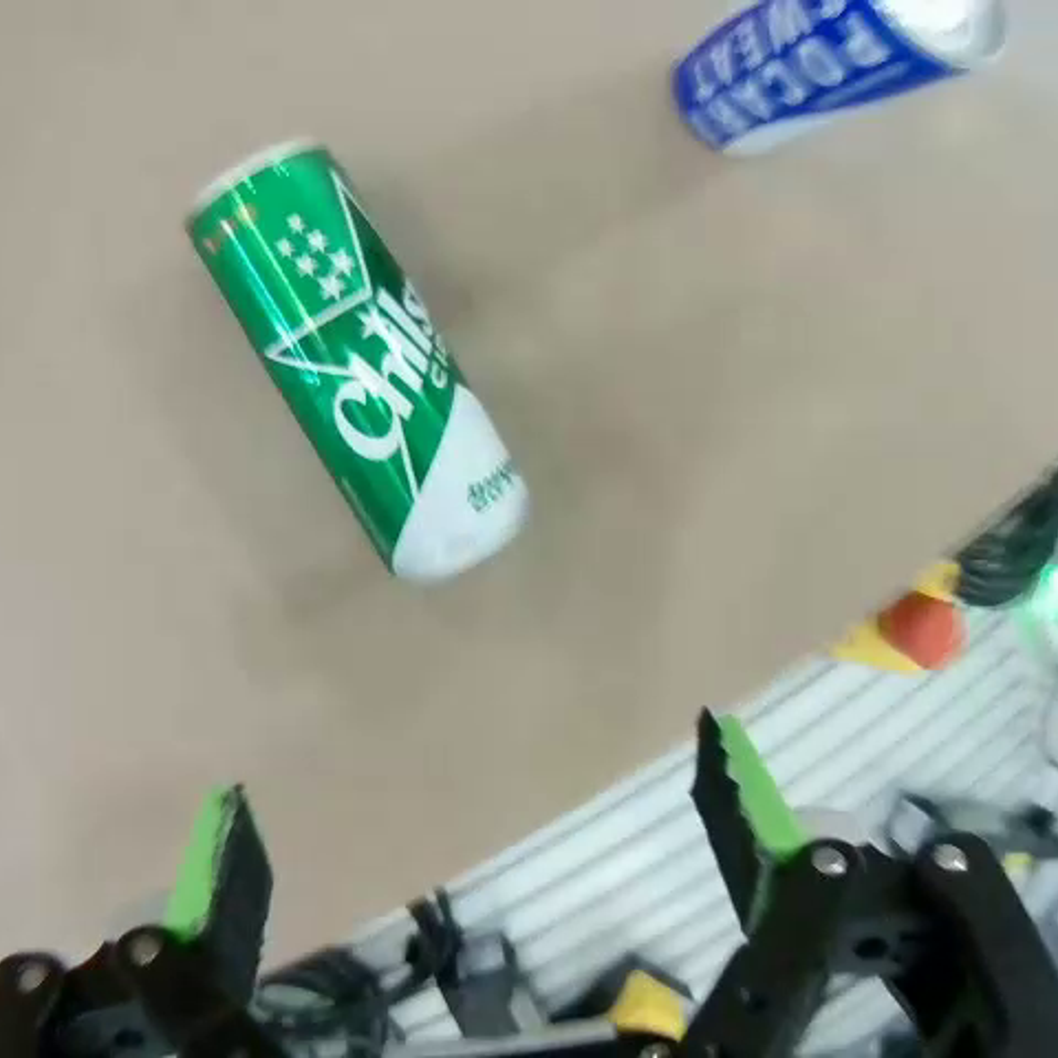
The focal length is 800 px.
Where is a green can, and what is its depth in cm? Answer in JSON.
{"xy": [358, 397], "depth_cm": 22.3}
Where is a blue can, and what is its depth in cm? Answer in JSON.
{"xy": [832, 49], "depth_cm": 16.5}
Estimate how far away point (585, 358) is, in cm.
27.7
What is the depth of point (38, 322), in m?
0.256
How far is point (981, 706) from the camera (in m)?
0.477
